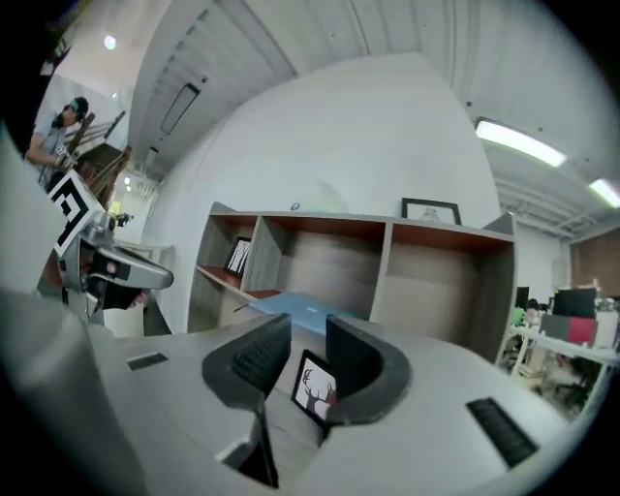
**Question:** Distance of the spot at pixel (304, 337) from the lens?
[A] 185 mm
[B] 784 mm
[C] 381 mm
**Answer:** C

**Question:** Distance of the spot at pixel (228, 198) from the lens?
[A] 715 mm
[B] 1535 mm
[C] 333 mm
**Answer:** A

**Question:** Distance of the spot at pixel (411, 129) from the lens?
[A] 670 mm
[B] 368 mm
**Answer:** B

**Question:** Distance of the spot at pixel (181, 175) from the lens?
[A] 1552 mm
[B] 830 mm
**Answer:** A

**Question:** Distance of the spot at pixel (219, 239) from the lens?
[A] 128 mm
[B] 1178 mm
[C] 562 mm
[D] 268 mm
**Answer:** C

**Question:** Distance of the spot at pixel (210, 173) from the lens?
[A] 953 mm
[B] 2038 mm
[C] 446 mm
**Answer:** A

